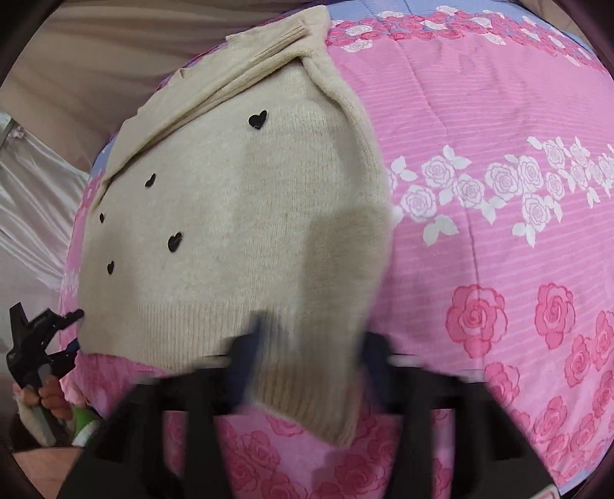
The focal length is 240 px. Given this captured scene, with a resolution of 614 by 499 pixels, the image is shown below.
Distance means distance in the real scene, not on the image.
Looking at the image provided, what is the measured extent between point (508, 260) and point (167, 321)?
228 millimetres

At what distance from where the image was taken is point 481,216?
9.9 centimetres

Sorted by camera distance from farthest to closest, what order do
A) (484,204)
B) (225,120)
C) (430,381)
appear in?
(225,120)
(484,204)
(430,381)

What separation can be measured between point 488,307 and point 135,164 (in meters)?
0.434

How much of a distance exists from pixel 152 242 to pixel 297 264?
157mm

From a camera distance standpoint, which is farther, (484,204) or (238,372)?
(484,204)

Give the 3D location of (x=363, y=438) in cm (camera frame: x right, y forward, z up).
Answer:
(3.0, 9.6, -9.5)

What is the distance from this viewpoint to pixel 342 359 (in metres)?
0.101

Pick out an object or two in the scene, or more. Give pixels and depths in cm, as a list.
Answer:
- cream sweater (238, 230): 14.9 cm
- pink rose-print bedspread (499, 215): 9.4 cm

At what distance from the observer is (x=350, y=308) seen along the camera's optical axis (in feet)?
0.346

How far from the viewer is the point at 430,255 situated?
107mm

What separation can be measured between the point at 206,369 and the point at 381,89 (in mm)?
206

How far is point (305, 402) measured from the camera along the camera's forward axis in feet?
0.347

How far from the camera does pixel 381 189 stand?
118mm

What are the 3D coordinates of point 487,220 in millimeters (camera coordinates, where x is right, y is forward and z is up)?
(96, 97, 20)

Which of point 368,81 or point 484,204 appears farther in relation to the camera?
point 368,81

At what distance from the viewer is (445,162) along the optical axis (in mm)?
111

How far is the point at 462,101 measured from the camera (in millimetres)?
113
